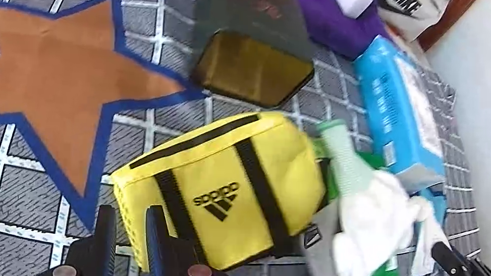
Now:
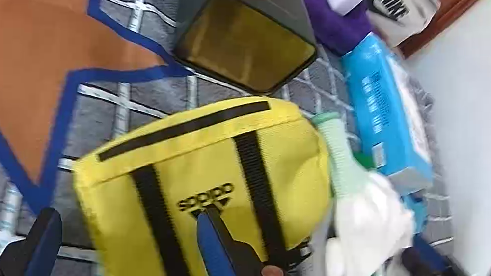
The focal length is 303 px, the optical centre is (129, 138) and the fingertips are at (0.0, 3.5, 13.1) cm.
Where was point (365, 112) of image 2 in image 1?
[376, 113]
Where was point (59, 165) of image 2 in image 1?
[101, 180]
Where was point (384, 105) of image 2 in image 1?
[393, 105]
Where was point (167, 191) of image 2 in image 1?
[184, 190]
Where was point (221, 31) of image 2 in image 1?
[231, 56]
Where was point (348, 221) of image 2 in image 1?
[353, 217]
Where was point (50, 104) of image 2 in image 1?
[89, 131]
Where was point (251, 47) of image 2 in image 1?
[258, 69]
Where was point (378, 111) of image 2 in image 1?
[387, 111]
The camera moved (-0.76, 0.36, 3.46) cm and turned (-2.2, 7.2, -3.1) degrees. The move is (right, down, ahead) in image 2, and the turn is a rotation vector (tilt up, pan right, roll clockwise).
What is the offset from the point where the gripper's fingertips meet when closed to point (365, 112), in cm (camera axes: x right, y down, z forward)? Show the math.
Same point in image 1: (376, 113)
Lens distortion: too large to triangulate
Depth by eye ≈ 23.7 cm
Right of the camera ≈ 24.0 cm
Down from the camera ≈ -2.6 cm
Offset = (right, down, depth) - fingertips = (24.0, -2.6, 23.7) - (0.0, 3.5, 13.1) = (24.0, -6.1, 10.6) cm
Between the fingers? no
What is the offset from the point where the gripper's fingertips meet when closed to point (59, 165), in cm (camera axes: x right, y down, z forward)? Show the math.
Same point in image 1: (101, 180)
Lens distortion: small
Without the rotation = (101, 180) rotated by (2.2, -7.2, 3.1) degrees = (60, 166)
Parallax in x = 60 - 59 = 1 px, too small to triangulate
Depth by eye ≈ 13.6 cm
Right of the camera = (x - centre x) × depth / focal length = (59 - 129) × 13.6 / 303 = -3.1 cm
Down from the camera = (y - centre y) × depth / focal length = (165 - 138) × 13.6 / 303 = 1.2 cm
Offset = (right, down, depth) - fingertips = (-3.1, 1.2, 13.6) - (0.0, 3.5, 13.1) = (-3.1, -2.3, 0.5) cm
Between the fingers? no
